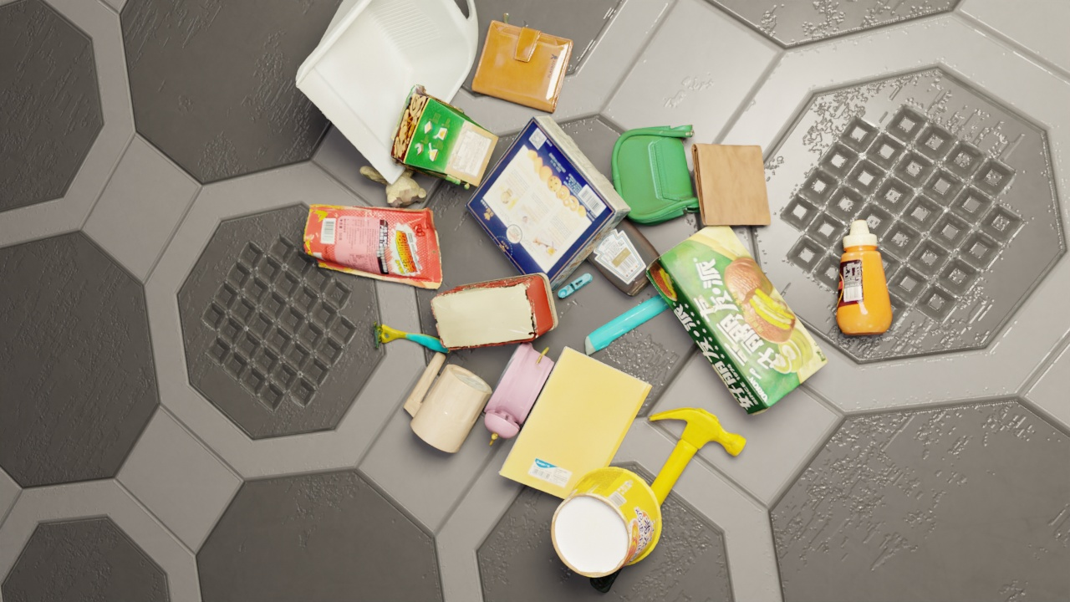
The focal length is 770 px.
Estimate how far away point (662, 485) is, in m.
1.065
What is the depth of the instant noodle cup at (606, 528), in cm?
102.9
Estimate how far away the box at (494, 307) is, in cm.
108.8
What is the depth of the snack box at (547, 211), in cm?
107.6
